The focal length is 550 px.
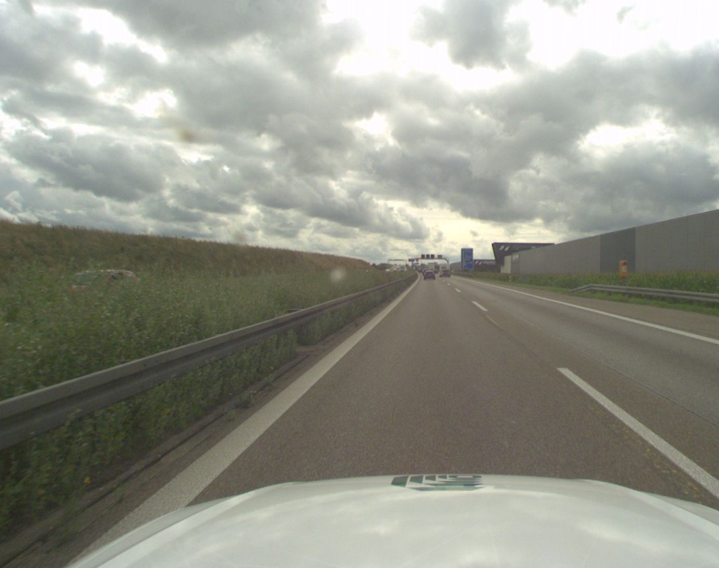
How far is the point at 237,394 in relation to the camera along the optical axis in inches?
285

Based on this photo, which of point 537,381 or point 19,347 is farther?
point 537,381

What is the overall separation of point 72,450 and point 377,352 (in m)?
6.54

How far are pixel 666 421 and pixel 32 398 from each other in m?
5.30

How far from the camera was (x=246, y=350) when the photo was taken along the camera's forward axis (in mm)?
7688

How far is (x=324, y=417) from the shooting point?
5.88m

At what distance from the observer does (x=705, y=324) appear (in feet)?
46.5

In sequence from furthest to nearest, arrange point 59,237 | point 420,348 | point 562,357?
point 59,237, point 420,348, point 562,357

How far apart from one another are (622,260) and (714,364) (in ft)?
73.4

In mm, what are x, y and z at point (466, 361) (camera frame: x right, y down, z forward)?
(1808, 1250, 8937)

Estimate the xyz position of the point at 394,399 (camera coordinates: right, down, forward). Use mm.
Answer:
(458, 1339, 6525)

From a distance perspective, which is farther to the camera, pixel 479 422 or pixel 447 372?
pixel 447 372

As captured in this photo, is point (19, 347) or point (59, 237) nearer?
point (19, 347)

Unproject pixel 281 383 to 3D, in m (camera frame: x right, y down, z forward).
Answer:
(-1.00, 1.32, 7.76)

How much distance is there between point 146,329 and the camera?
226 inches

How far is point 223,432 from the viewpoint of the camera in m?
5.51

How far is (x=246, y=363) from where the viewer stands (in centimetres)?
761

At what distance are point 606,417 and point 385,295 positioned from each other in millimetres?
23414

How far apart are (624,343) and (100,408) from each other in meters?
9.31

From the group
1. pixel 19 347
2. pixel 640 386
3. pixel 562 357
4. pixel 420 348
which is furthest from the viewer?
pixel 420 348

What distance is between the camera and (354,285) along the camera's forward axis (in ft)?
62.8

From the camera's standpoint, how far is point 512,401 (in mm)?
6130

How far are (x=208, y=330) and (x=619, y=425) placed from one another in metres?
4.63
